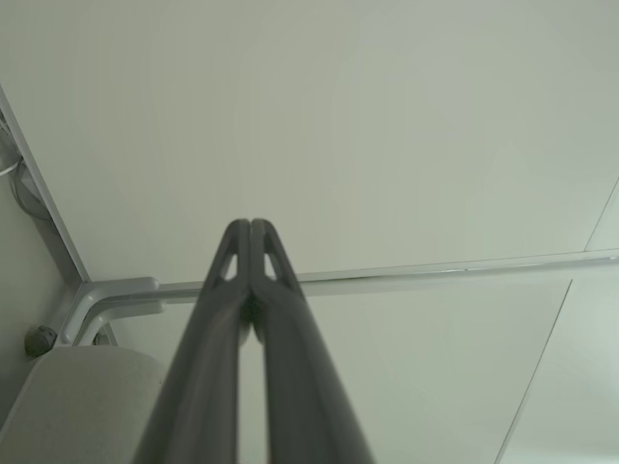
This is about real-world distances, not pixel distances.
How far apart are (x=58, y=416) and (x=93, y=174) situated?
1.416ft

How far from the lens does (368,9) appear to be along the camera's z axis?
595mm

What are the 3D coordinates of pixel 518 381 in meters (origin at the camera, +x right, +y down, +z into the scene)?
(0.614, 0.441, 1.227)

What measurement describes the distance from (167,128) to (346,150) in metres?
0.34

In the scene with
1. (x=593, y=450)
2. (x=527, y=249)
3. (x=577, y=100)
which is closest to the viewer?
(x=577, y=100)

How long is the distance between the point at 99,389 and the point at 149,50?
55.1 cm

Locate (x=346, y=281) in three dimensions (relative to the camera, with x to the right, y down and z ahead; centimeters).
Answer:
(8.9, 11.8, 95.3)

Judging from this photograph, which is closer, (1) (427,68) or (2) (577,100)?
(1) (427,68)

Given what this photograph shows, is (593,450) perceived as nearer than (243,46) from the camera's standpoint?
No

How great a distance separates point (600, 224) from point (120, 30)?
41.61 inches

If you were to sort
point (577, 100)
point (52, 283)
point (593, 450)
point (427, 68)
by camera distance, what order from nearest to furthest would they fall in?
point (427, 68)
point (577, 100)
point (52, 283)
point (593, 450)

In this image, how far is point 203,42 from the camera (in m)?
0.59

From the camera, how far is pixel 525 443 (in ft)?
4.79

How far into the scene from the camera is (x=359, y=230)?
2.823 ft

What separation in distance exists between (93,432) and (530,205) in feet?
2.98

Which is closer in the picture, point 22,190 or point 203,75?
point 203,75

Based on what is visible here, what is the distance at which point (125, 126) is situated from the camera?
658 millimetres

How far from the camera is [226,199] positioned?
779 millimetres

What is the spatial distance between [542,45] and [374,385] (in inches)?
37.69

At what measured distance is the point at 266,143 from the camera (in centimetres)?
71.2

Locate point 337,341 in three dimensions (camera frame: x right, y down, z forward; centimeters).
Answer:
(7.3, 29.0, 105.9)

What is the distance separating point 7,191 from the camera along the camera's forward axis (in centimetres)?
69.6

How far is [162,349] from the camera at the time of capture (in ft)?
3.44
